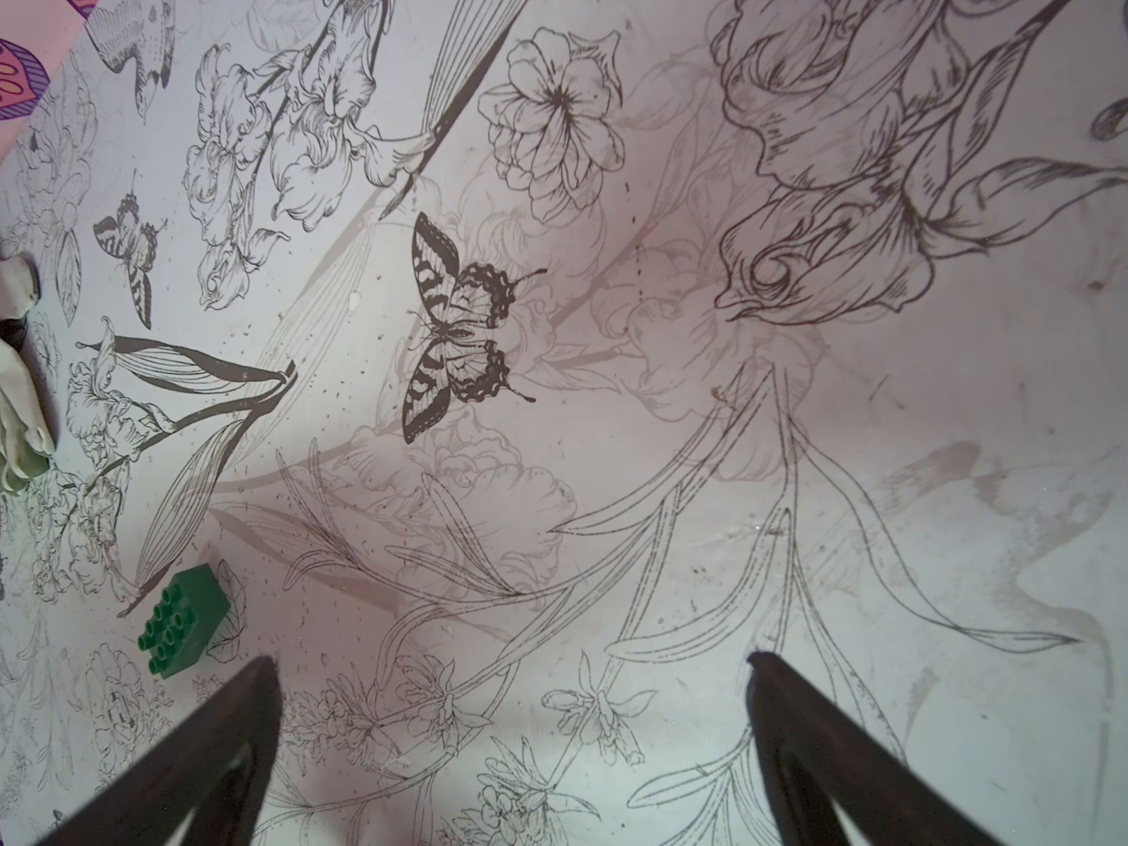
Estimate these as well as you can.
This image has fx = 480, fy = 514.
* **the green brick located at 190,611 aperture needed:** 3.6 centimeters
